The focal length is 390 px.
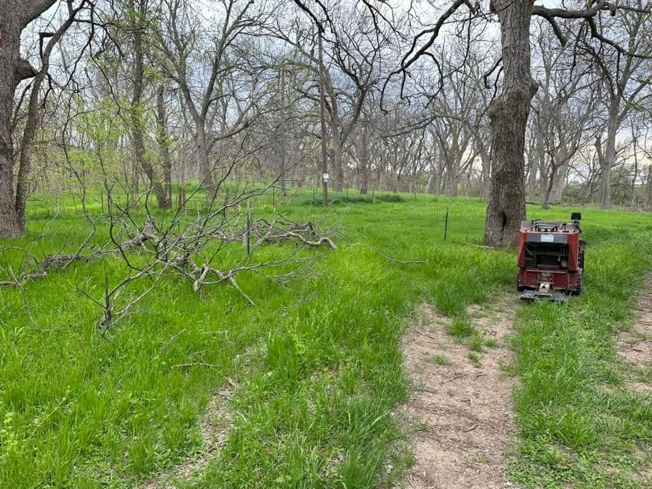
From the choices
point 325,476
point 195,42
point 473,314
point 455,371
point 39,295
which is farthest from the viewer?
point 195,42

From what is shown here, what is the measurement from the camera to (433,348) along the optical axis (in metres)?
3.92

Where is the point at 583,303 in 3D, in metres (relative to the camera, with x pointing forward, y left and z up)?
(5.12, -3.39, -0.77)

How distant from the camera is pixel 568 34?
10.4m

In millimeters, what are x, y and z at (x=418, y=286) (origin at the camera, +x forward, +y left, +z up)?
(5758, -1369, -627)

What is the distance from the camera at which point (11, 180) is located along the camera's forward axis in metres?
6.31

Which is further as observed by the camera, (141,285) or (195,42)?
(195,42)

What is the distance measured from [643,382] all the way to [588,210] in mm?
23292

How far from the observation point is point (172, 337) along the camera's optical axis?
3168 millimetres

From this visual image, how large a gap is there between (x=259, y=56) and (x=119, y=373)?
16108 millimetres

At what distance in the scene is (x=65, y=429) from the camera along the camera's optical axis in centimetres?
216

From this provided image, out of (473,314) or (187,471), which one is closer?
(187,471)

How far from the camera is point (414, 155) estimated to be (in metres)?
49.2

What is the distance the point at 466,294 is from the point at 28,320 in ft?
16.7

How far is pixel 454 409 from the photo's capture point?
2855 mm

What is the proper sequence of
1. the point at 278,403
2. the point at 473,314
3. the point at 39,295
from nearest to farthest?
the point at 278,403
the point at 39,295
the point at 473,314

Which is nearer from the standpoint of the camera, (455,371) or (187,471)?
(187,471)

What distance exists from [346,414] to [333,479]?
552mm

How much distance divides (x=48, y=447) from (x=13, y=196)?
6.07 metres

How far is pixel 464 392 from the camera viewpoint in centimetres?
309

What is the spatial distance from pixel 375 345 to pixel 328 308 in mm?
676

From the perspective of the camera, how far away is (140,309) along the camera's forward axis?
392 centimetres

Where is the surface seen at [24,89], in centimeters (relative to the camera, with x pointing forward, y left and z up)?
(757, 586, 301)
